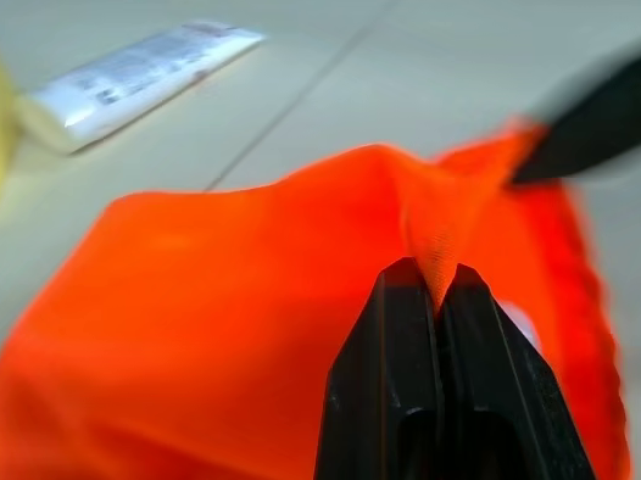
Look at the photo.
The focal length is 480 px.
camera range to the flat white squeeze tube near (133,71) - 28.1 cm
the flat white squeeze tube near (133,71) tip-to-tip length - 15.8 cm
